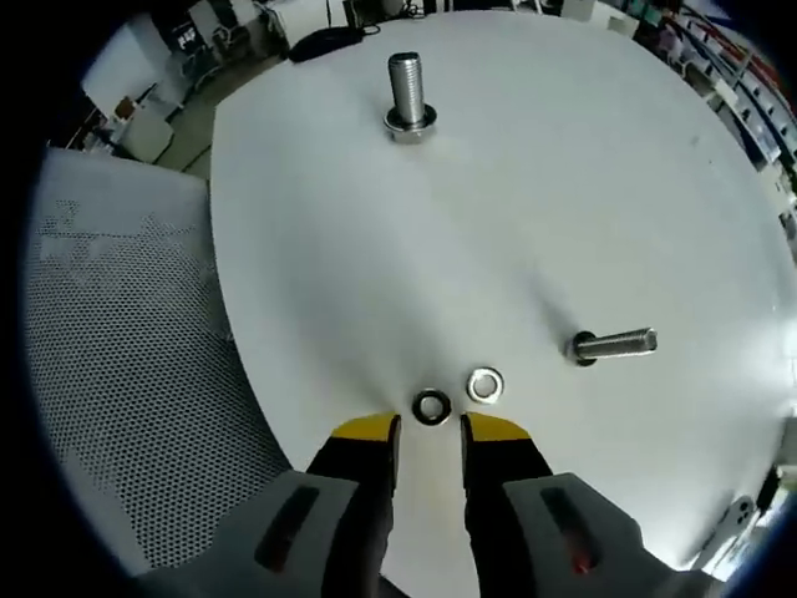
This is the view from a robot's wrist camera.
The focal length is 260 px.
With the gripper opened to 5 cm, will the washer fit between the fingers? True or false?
True.
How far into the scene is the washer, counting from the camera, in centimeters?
12.3 cm.
